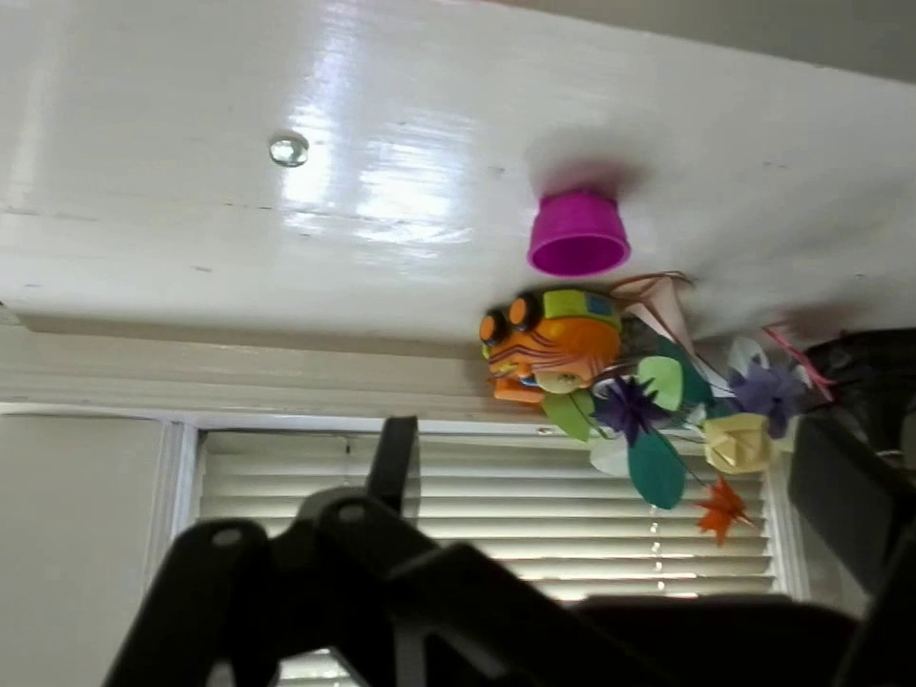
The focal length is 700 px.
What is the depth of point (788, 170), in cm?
38.2
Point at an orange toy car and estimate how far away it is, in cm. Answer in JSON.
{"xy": [551, 340], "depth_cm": 52.6}
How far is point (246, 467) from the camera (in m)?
0.647
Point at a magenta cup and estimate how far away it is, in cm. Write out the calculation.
Location: (575, 220)
Edges: (531, 243), (623, 226)
Size in pixels = √((623 − 531)² + (243 − 226)²) = 94 px
True size ≈ 5.2 cm
Depth = focal length × true size / size in pixels = 700 × 5.2 / 94 = 38.7 cm
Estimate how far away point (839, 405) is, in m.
0.687
